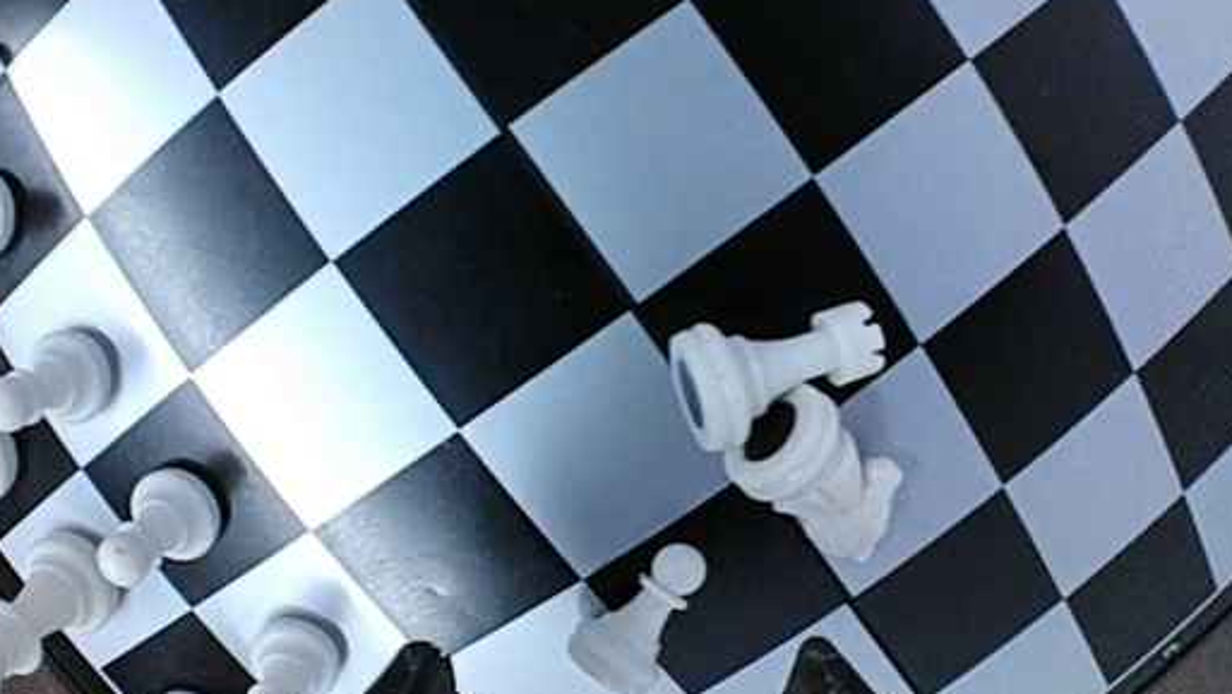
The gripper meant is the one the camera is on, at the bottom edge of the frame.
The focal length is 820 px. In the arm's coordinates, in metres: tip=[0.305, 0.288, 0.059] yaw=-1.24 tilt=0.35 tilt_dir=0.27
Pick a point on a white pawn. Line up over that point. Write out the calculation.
White pawn: pixel (616, 647)
Where the gripper would land: (611, 575)
Error right in the picture ≈ 0.000 m
Error up in the picture ≈ -0.009 m
Picture right, in the arm's axes = (cos(yaw), sin(yaw)) = (cos(-1.24), sin(-1.24)) = (0.325, -0.946)
Picture up, in the arm's axes = (-sin(yaw), cos(yaw)) = (0.946, 0.325)
Move = error right × picture right + error up × picture up = 0.000 × (0.325, -0.946) + (-0.009) × (0.946, 0.325) = (-0.009, -0.003) m
Goal = tip + move = (0.305, 0.288) + (-0.009, -0.003) = (0.296, 0.285) m
Distance to move = √((-0.009)² + (-0.003)²) = 0.009 m
Lined up already (within 0.02 m)? 0.009 < 0.02, so yes
